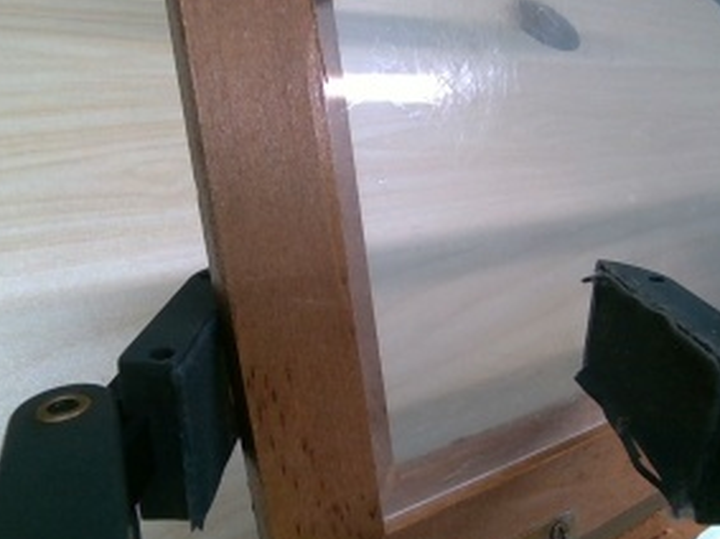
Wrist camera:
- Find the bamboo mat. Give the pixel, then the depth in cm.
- Not in this picture.
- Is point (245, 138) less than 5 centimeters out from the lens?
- No.
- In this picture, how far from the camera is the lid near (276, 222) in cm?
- Roughly 7.8 centimeters.
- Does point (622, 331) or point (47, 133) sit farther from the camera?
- Point (47, 133).
